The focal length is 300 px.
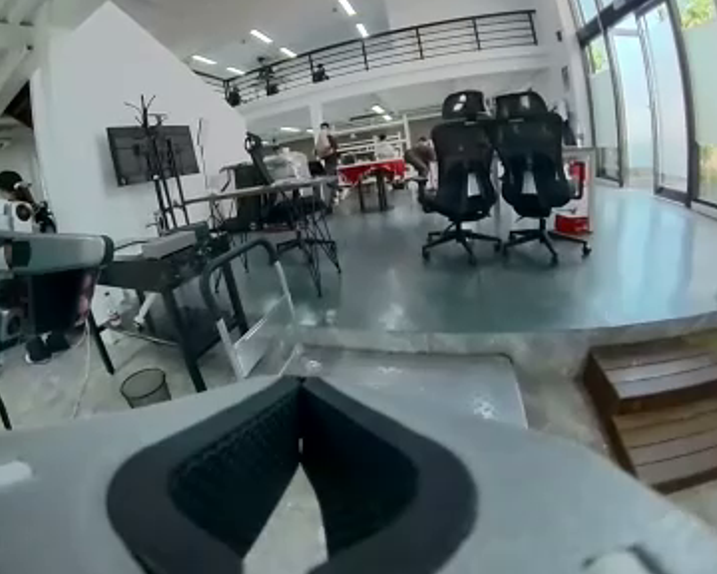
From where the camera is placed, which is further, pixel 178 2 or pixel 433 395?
pixel 178 2

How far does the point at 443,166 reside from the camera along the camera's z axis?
199.7cm

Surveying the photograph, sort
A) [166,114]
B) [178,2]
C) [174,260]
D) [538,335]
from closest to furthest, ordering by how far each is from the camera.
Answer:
[174,260] < [538,335] < [166,114] < [178,2]

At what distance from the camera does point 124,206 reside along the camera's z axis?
2.65m

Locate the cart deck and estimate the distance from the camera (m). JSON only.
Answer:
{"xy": [431, 379], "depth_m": 1.354}

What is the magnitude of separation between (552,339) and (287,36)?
8.07 m

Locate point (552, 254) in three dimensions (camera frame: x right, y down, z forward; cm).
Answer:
(136.3, -18.4, 198.5)

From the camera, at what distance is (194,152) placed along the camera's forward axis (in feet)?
11.14

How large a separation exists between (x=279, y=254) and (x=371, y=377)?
74.23 inches

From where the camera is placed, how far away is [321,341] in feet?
5.44

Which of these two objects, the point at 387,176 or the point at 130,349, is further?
the point at 387,176

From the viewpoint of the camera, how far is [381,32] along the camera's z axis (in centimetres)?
528.7

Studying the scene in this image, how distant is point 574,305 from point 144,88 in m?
4.70

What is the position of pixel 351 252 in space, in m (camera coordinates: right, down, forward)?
(-0.060, -0.317, 2.774)

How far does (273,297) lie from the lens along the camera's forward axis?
6.717ft

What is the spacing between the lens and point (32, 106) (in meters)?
1.47

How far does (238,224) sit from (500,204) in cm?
359.5

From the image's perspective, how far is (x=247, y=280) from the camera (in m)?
2.39
